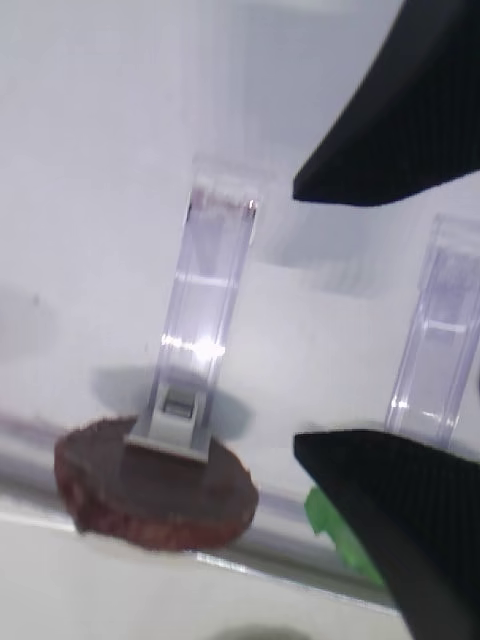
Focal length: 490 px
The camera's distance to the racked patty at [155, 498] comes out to 19 centimetres.
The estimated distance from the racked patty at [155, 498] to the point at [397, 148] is 15 centimetres.
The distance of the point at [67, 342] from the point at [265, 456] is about 12 centimetres.
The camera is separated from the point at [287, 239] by 25 centimetres.
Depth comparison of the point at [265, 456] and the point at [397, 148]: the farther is the point at [265, 456].
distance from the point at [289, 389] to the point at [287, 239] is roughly 8 centimetres
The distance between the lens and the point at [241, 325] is 26 centimetres.
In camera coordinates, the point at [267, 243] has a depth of 25 centimetres.
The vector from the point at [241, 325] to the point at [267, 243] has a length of 4 centimetres.
